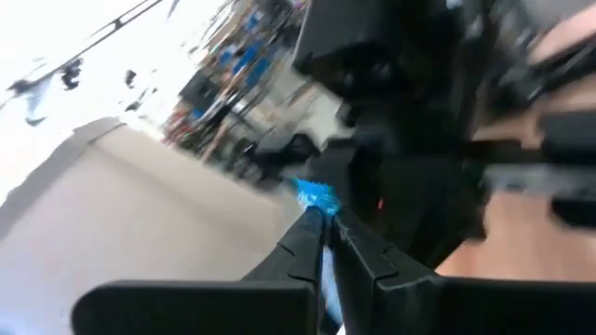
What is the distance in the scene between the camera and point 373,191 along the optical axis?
0.149 m

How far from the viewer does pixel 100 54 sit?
3.967m

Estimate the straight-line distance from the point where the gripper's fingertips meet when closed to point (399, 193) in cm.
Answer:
5.1

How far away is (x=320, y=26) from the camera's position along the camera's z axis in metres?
0.133

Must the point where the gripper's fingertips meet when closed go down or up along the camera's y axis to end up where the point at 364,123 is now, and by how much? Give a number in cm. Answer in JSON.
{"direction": "up", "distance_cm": 4.3}

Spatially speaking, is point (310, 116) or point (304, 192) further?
point (310, 116)

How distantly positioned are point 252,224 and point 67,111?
4.750 m

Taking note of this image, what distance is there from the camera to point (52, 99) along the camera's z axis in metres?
3.795

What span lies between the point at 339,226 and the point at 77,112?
4.916m

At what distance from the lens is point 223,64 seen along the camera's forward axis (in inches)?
189.07

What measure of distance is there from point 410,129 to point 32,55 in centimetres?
486.3

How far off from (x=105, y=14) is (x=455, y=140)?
495.3 cm

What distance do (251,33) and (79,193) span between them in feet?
17.260

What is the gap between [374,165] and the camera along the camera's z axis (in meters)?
0.155

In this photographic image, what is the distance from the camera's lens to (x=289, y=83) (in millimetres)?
5334

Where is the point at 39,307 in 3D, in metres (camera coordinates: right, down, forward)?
(-0.194, 0.102, 0.223)

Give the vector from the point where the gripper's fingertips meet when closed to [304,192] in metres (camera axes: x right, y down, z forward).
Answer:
(-0.008, -0.011, 0.001)

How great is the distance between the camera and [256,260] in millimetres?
270

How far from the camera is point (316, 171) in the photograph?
0.161 meters

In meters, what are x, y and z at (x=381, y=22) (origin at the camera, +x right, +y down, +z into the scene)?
(0.031, -0.056, 0.114)

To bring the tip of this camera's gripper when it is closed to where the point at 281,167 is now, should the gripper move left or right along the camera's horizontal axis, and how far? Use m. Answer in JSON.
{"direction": "left", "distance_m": 0.022}

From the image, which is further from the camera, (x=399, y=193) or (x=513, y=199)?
(x=513, y=199)

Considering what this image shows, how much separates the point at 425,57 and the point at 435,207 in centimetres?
6.5

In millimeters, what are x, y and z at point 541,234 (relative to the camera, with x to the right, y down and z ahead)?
(320, 84, 394)

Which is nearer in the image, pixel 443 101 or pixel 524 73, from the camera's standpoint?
pixel 443 101

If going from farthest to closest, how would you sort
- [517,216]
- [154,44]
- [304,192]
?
[154,44] > [517,216] > [304,192]

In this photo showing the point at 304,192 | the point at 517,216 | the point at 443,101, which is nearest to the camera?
the point at 304,192
